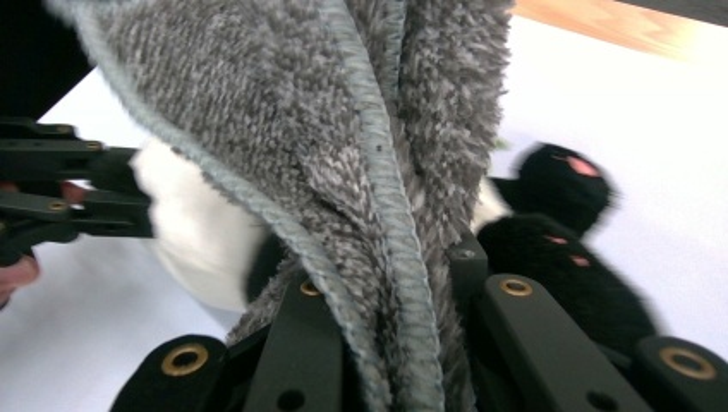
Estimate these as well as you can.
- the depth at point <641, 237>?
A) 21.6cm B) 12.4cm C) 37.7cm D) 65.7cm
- A
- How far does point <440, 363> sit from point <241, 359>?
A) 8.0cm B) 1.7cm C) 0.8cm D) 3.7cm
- D
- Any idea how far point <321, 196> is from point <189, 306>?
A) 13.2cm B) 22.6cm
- B
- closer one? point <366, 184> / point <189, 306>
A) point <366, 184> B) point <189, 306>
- A
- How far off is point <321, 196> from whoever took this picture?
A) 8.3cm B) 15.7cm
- A
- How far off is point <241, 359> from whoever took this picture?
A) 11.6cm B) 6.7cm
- B
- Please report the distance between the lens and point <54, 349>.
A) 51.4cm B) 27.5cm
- B
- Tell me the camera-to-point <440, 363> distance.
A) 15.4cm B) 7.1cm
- B
